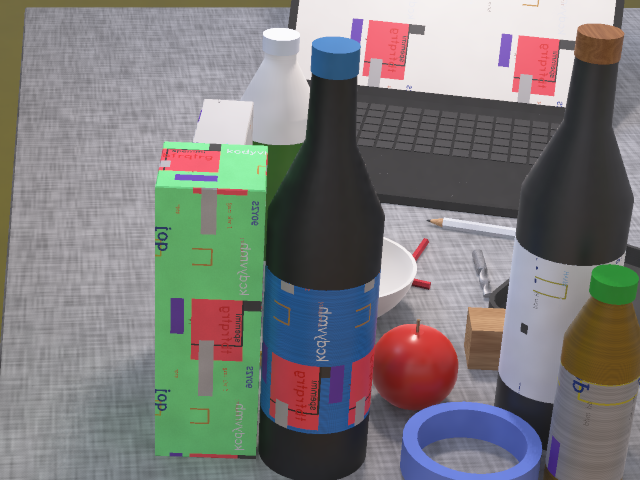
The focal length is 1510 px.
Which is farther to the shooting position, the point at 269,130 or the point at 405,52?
the point at 405,52

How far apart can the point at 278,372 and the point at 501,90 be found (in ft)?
2.268

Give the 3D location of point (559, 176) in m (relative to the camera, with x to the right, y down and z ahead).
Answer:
(0.157, -0.042, 0.989)

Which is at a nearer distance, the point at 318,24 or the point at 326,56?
the point at 326,56

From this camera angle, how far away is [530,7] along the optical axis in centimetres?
160.4

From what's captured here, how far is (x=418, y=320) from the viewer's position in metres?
1.086

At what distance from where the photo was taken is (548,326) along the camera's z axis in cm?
102.7

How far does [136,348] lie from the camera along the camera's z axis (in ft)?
3.820

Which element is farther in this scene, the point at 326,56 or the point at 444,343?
the point at 444,343

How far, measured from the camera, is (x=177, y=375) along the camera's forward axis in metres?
1.011

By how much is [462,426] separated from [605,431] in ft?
0.405

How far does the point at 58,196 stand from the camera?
139.1cm

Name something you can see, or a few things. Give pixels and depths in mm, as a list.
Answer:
- bottle [564, 230]: 992 mm

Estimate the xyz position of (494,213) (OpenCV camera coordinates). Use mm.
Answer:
(162, -25, 1398)

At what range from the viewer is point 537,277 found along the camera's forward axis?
40.03 inches

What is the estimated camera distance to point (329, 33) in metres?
1.627

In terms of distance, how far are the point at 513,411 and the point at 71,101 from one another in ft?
2.329

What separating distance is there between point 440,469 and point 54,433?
0.273 metres
